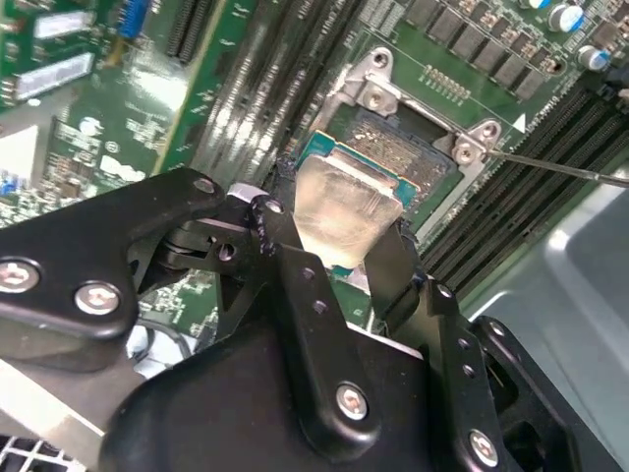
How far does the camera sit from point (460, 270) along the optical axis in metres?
0.20

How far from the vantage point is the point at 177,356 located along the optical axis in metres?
0.27

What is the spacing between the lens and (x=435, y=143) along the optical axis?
166 millimetres

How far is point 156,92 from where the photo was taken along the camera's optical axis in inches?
6.20

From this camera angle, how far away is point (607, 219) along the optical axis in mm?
173

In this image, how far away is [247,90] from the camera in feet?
0.51

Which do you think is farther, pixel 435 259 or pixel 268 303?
pixel 435 259

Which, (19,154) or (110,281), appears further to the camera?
(19,154)

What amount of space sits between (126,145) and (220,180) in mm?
43

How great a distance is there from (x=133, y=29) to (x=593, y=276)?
21.0 centimetres

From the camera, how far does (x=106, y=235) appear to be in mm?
72

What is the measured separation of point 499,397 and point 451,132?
105 millimetres

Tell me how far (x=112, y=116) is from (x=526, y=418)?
0.18 m

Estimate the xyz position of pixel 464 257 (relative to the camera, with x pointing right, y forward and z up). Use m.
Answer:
(0.078, 0.200, -0.012)

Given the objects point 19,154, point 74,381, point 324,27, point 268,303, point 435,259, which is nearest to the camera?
point 74,381

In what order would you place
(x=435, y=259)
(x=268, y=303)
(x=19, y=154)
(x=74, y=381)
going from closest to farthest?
(x=74, y=381) < (x=268, y=303) < (x=19, y=154) < (x=435, y=259)

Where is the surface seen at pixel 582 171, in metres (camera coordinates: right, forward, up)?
(0.085, 0.122, 0.020)

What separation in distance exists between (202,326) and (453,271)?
0.15 meters

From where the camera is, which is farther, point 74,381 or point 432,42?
point 432,42

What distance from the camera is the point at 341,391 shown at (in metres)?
0.06

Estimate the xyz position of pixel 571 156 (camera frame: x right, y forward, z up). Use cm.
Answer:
(11.2, 16.6, 3.3)

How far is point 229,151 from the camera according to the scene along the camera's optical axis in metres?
0.17

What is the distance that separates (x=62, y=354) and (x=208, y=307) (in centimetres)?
17.4
